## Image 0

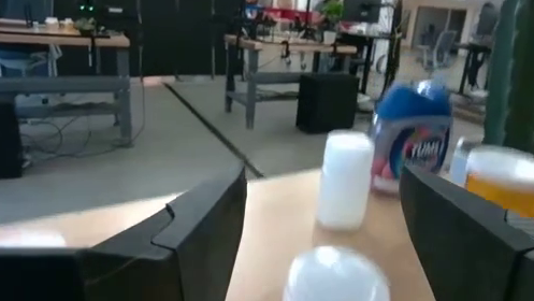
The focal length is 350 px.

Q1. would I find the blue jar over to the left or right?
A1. right

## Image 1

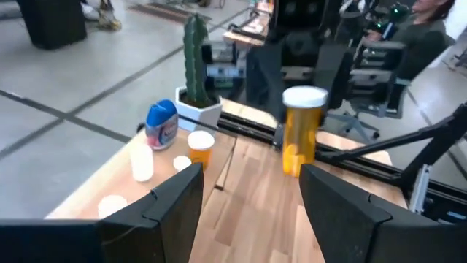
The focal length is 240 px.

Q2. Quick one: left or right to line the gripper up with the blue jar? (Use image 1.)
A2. left

